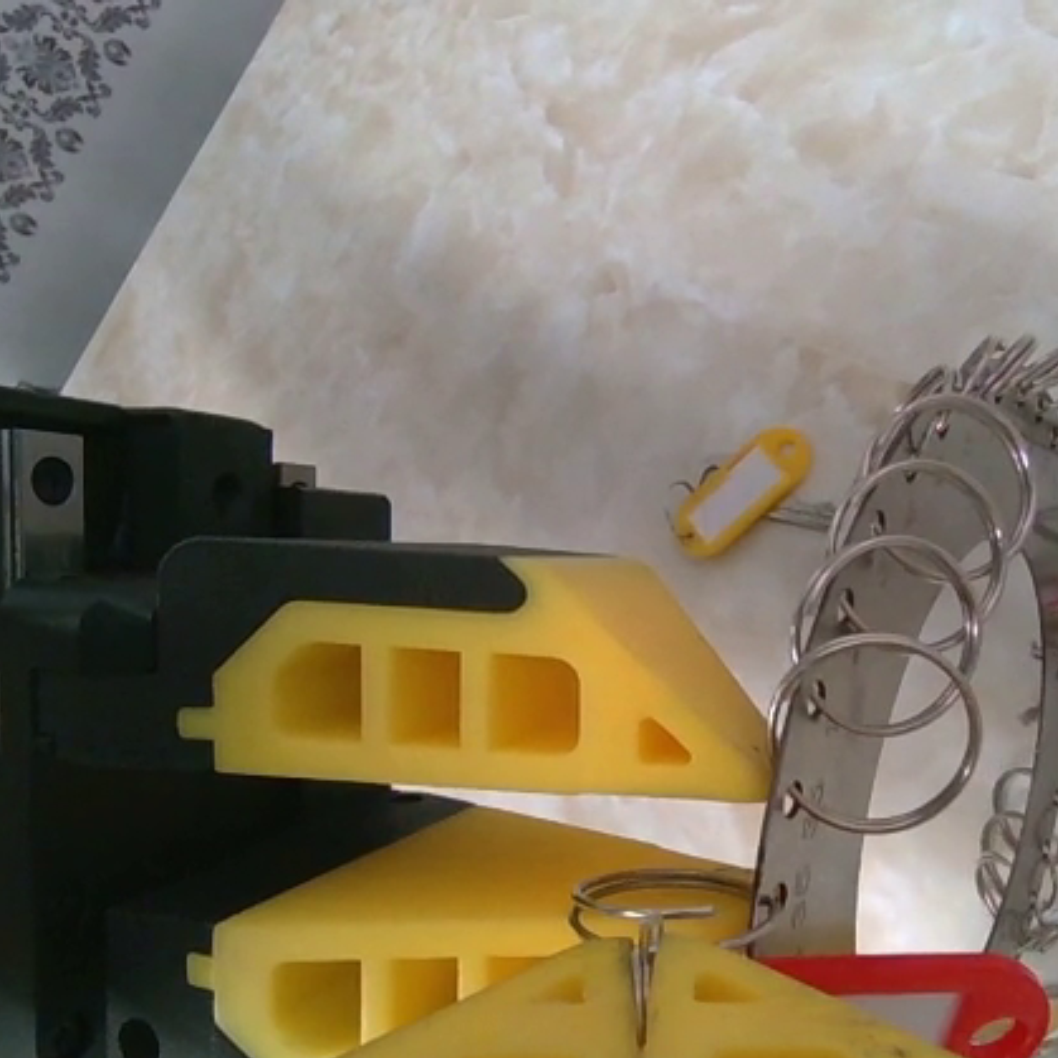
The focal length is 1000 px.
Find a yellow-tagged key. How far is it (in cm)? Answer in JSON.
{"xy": [741, 486], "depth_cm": 29.8}
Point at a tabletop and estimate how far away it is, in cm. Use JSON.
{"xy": [589, 203], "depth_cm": 37.4}
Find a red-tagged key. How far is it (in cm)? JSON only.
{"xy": [917, 998], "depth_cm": 11.3}
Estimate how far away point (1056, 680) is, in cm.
23.0
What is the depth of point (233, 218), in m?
0.538
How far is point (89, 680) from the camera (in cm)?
11.1
